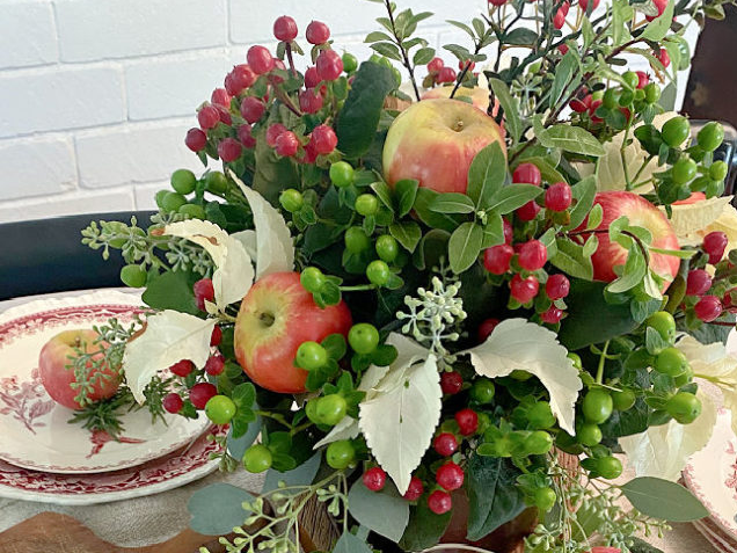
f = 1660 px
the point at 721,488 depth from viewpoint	1095 millimetres
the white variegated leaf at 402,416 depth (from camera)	784 millimetres
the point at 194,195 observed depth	919 millimetres
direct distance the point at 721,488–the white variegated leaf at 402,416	378 millimetres
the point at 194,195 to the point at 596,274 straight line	233 millimetres
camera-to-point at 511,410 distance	850 millimetres
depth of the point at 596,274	839 millimetres
